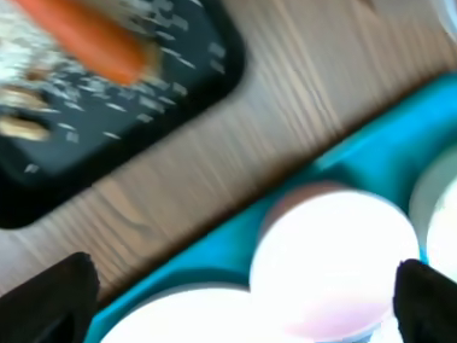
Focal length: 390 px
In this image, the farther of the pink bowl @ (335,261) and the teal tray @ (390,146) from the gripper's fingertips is the teal tray.
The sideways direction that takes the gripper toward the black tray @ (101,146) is left.
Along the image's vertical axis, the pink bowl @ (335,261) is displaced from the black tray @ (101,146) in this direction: down.
